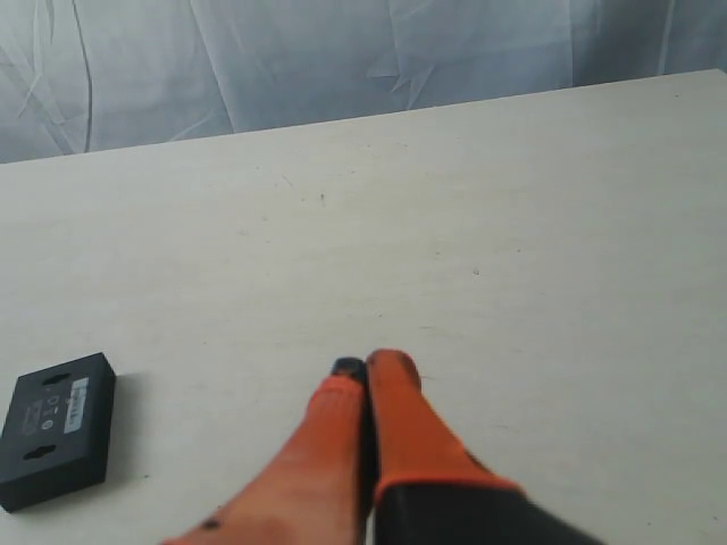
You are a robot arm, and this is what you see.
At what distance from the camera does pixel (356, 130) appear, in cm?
about 64.0 centimeters
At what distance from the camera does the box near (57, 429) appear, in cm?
about 31.0 centimeters
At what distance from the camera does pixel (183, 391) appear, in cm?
about 35.6 centimeters
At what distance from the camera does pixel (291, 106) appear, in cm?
about 79.2 centimeters
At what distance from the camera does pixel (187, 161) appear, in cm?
about 63.6 centimeters
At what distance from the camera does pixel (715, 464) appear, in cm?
about 26.9 centimeters
